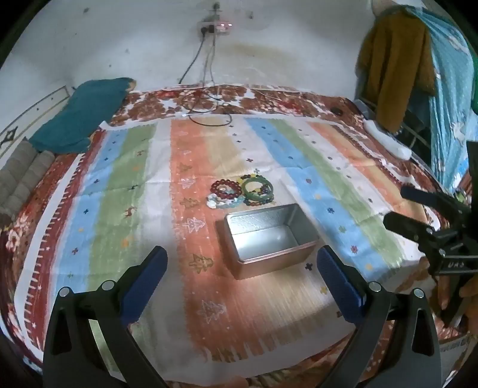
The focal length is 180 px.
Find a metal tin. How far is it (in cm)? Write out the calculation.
Position in the image: (266, 240)
Endpoints: (266, 208), (277, 270)
Span in the image = sqrt((277 - 266)^2 + (270 - 208)^2) = 63 px
True span ≈ 11.0 cm
Depth = focal length * true span / span in the image = 180 * 11.0 / 63 = 31.4 cm
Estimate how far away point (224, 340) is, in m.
0.20
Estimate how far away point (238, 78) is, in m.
0.95
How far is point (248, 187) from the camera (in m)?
0.45
